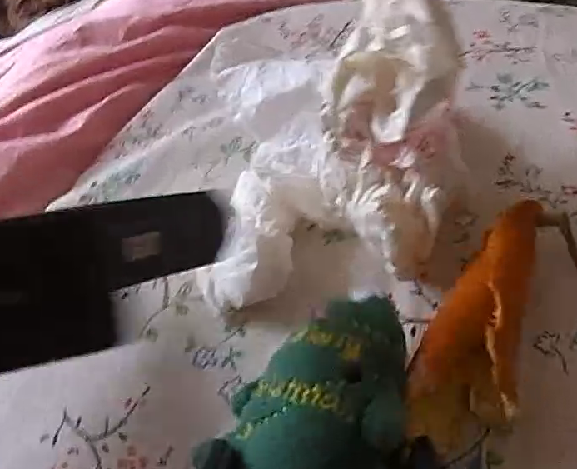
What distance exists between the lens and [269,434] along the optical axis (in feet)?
0.34

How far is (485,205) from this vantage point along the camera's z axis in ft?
0.59

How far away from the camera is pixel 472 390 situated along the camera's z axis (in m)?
0.12

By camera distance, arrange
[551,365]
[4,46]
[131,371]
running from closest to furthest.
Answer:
[551,365]
[131,371]
[4,46]

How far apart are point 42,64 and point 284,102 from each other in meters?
0.24

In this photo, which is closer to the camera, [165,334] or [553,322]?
[553,322]

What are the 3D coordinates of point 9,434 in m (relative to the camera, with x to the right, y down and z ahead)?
(-0.105, 0.068, 0.159)

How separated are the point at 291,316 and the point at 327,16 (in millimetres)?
263

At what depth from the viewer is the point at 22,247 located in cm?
7.0

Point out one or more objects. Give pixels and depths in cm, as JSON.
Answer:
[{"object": "tissue", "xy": [262, 236], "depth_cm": 17.1}, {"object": "green knitted toy", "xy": [321, 437], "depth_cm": 10.1}, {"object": "orange peel", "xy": [476, 313], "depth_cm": 12.0}]

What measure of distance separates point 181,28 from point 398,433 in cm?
35.5

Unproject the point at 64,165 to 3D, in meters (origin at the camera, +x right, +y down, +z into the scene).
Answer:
(-0.134, -0.046, 0.288)

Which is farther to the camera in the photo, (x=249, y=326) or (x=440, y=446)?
(x=249, y=326)

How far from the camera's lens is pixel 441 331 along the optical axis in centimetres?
12.2

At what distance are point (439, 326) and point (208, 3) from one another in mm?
361

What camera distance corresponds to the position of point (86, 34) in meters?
0.38

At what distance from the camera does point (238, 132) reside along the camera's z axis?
0.865 feet

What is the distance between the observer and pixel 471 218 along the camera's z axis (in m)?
0.18
